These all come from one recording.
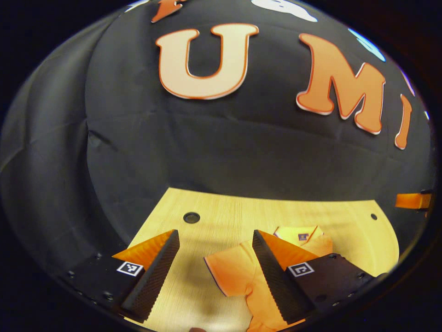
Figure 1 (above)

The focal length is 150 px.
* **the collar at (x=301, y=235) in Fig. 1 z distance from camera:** 366 mm.
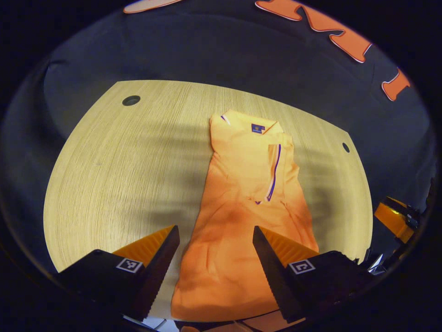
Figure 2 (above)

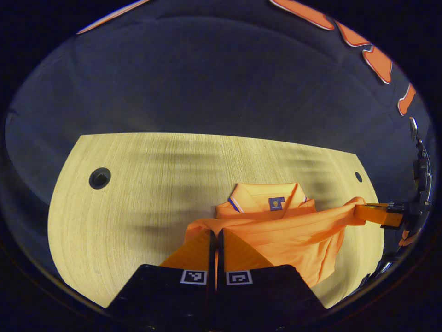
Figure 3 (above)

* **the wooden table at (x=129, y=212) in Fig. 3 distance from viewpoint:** 216 mm.
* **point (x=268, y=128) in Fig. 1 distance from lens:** 396 mm.
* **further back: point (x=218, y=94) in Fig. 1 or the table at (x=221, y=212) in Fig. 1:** The table at (x=221, y=212) in Fig. 1.
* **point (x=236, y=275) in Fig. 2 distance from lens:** 195 mm.
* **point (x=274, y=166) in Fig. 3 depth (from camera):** 354 mm.
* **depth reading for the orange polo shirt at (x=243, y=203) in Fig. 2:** 267 mm.
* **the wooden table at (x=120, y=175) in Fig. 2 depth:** 246 mm.
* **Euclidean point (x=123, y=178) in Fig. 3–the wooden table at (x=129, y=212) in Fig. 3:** 87 mm.
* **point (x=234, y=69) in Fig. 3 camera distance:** 197 mm.
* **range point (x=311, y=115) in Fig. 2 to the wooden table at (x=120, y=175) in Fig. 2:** 704 mm.
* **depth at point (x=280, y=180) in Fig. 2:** 305 mm.
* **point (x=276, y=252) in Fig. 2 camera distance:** 92 mm.
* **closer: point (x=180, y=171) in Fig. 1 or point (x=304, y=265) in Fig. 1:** Point (x=304, y=265) in Fig. 1.
